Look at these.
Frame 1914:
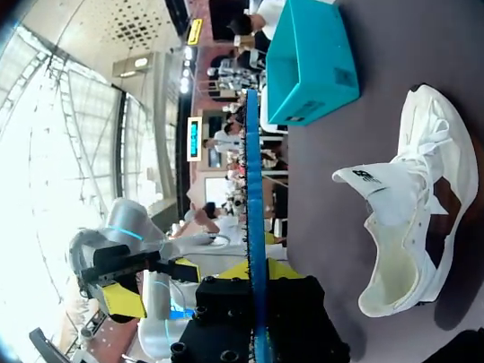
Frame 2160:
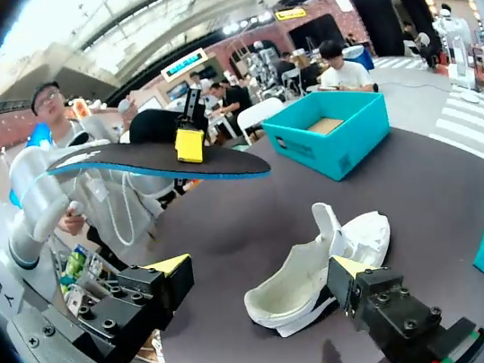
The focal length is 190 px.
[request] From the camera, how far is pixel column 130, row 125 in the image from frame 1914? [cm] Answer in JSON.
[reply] {"value_cm": 566}
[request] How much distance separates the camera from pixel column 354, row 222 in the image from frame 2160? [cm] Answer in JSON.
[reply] {"value_cm": 29}
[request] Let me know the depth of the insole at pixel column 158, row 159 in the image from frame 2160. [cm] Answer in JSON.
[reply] {"value_cm": 15}
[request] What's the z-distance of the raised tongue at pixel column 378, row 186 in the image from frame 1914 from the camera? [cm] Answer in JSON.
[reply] {"value_cm": 11}
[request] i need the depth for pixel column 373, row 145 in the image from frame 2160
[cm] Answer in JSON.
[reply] {"value_cm": 47}
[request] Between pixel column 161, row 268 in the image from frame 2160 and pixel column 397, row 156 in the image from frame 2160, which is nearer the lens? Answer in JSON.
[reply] {"value": "pixel column 161, row 268 in the image from frame 2160"}
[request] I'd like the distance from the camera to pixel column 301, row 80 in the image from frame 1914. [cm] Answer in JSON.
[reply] {"value_cm": 30}
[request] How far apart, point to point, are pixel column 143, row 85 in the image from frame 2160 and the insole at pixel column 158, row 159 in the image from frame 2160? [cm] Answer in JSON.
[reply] {"value_cm": 695}
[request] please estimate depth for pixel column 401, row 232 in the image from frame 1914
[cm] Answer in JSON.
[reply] {"value_cm": 16}
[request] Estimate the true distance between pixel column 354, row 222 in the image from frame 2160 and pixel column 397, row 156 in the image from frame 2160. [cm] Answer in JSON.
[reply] {"value_cm": 29}
